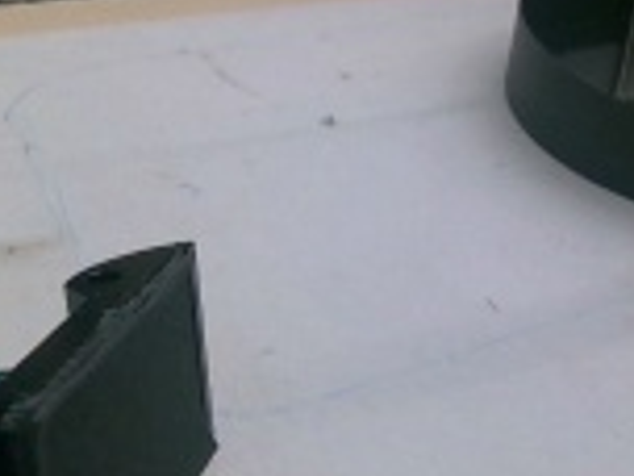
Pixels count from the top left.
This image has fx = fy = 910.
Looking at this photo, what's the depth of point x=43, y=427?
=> Close to 0.071 m.
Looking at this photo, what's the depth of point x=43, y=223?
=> Close to 0.258 m.
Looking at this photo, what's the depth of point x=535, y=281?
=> Close to 0.242 m.
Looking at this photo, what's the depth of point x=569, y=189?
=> Close to 0.278 m.
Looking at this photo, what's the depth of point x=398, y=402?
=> Close to 0.205 m.
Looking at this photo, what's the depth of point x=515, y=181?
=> Close to 0.281 m.
